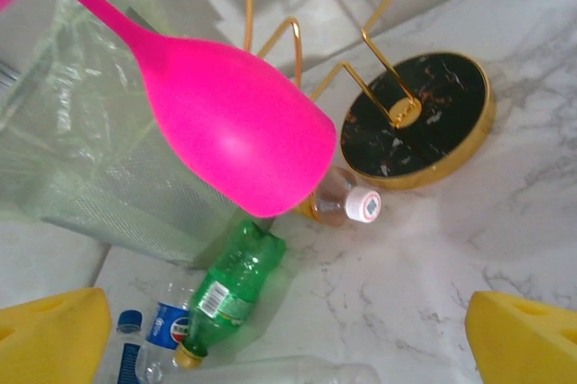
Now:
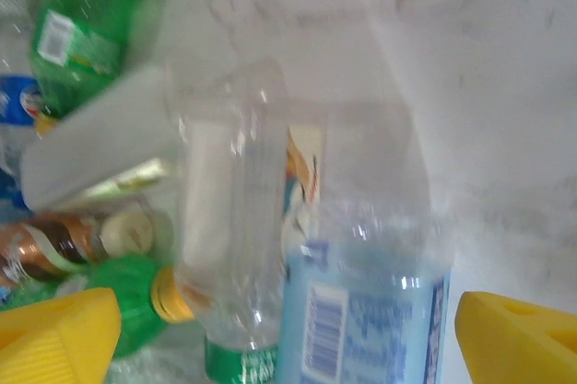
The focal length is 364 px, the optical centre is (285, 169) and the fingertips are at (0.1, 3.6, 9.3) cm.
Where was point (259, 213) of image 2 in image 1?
out of view
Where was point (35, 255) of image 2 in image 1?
out of view
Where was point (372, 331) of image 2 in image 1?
out of view
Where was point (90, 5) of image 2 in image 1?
[243, 279]
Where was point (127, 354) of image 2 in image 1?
out of view
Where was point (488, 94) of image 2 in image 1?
out of view
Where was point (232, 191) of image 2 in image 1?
out of view
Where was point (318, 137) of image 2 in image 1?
out of view
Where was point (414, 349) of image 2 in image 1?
out of view
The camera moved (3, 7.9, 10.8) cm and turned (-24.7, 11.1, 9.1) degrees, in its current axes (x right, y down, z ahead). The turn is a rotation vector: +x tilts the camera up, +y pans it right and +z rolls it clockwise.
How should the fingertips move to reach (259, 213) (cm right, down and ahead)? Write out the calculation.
Same point in image 1: out of view, so can't triangulate
Estimated depth ≈ 15.2 cm
Right of the camera = (x - centre x) · depth / focal length = (259 - 285) · 15.2 / 364 = -1.1 cm
Down from the camera = (y - centre y) · depth / focal length = (213 - 169) · 15.2 / 364 = 1.8 cm
From the fingertips = (right, down, depth) - fingertips = (-1.1, 1.8, 15.2) - (0.1, 3.6, 9.3) = (-1.2, -1.8, 5.9) cm
Would closing now pinch that exact spot? no
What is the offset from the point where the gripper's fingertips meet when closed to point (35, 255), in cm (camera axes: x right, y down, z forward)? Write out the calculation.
Same point in image 1: out of view, so can't triangulate
Estimated depth ≈ 24.6 cm
Right of the camera ≈ -17.1 cm
Down from the camera ≈ 5.9 cm
From the fingertips = (right, down, depth) - fingertips = (-17.1, 5.9, 24.6) - (0.1, 3.6, 9.3) = (-17.2, 2.3, 15.3) cm
Would closing now pinch that exact spot? no
